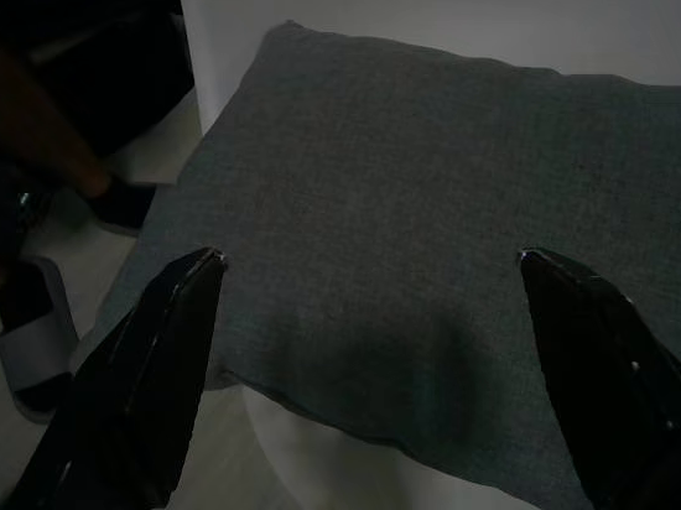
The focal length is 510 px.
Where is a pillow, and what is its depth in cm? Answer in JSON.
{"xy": [433, 237], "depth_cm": 23.8}
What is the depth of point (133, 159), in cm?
93.7
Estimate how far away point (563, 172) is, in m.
0.239
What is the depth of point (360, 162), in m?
0.263
